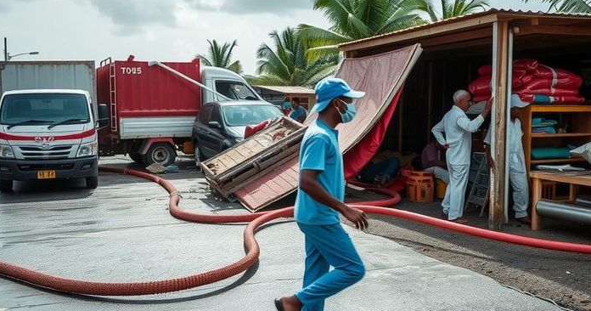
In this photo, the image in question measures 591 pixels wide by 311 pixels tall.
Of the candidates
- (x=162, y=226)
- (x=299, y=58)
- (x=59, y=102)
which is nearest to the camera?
(x=162, y=226)

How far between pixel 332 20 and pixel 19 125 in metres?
18.9

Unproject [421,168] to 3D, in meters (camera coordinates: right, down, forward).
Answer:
(2.31, 0.24, 11.55)

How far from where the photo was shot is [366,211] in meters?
8.68

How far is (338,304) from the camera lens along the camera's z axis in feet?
17.2

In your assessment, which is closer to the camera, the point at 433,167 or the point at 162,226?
the point at 162,226

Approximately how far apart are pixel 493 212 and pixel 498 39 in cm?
227

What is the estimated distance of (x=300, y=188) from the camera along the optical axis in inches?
157

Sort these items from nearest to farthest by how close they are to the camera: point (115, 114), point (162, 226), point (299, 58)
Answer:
point (162, 226), point (115, 114), point (299, 58)

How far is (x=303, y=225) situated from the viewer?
3.99m

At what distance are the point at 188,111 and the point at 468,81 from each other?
751 centimetres

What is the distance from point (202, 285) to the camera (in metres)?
5.63

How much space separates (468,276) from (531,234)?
2.47 m

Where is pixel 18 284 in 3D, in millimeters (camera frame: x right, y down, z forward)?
(-2650, 1229, 5891)

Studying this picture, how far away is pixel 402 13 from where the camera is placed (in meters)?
28.0

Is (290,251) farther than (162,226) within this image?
No

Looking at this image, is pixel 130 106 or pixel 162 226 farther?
pixel 130 106

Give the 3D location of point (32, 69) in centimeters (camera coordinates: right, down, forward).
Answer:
(-657, -215, 1554)

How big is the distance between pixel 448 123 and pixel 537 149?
1.36 meters

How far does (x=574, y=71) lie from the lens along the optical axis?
12.2 m

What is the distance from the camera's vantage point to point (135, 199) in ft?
37.9

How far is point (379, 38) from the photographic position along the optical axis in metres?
11.2

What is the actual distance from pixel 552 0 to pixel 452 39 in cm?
1478
